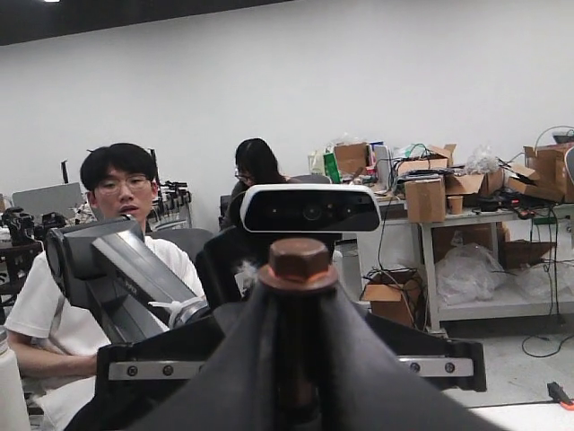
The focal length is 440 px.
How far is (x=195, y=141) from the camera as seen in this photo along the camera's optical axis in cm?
355.5

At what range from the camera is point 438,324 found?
8.306ft

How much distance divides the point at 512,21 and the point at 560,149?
1.231 metres

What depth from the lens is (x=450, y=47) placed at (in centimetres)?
331.5

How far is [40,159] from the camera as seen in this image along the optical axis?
144.01 inches

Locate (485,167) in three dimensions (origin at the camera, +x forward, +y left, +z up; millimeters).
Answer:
(2724, -1183, 179)

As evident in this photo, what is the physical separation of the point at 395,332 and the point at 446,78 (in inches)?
137.26

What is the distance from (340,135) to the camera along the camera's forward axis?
3.460 m

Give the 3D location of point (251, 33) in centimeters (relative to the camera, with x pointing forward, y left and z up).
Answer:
(343.6, 30.0, 125.2)

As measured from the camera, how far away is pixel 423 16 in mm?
3314

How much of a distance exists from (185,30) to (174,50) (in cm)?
17.8

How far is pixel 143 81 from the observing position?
3.536 meters

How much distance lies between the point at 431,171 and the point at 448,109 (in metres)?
1.044

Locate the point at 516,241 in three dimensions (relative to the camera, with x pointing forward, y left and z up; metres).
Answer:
(3.001, -1.505, -0.294)

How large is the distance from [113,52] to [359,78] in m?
1.933

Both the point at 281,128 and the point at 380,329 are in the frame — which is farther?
the point at 281,128

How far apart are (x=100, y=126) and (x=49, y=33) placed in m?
0.813

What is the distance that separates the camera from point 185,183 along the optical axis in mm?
3572

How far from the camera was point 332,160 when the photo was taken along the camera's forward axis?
307.2 cm

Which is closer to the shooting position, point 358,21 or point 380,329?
point 380,329

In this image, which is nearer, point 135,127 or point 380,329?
point 380,329
